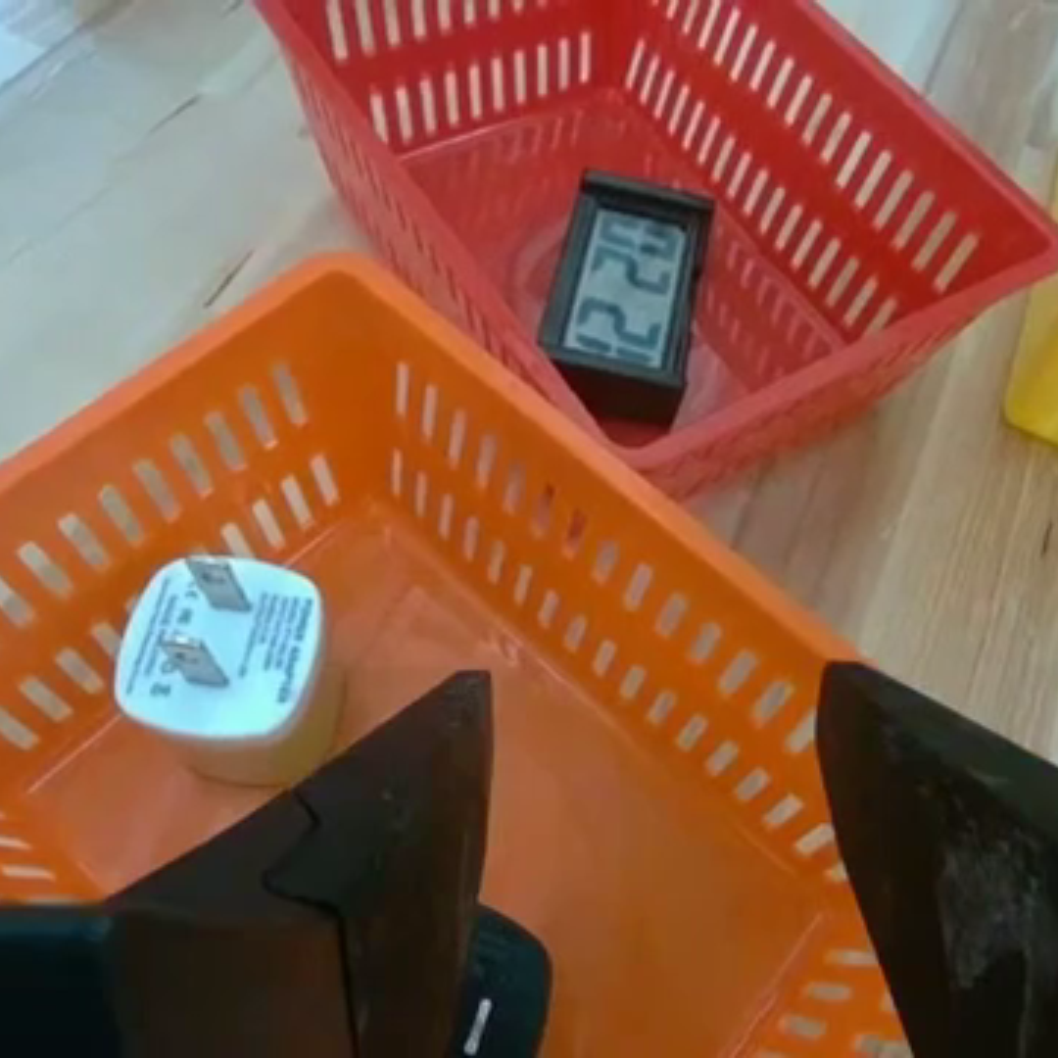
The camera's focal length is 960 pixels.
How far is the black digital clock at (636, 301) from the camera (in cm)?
22.5
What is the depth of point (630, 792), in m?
0.184
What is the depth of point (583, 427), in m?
0.154
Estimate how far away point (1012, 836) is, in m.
0.068
